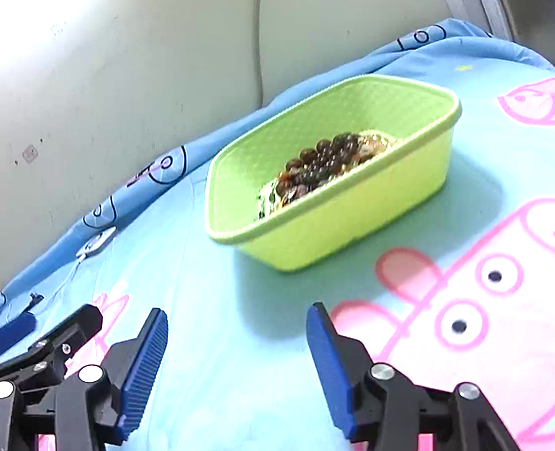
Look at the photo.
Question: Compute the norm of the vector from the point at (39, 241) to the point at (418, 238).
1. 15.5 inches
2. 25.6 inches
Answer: 2

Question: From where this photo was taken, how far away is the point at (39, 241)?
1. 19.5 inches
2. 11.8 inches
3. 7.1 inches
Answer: 1

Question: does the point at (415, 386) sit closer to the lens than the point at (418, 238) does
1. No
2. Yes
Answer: 2

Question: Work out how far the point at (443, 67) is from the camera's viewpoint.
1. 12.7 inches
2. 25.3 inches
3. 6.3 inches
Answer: 1

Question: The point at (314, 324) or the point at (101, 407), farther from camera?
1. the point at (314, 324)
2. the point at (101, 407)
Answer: 1

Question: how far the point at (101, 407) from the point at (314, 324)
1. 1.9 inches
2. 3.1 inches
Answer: 2

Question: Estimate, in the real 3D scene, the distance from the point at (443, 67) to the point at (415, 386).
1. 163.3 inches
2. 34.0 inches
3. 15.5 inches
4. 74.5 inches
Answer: 3

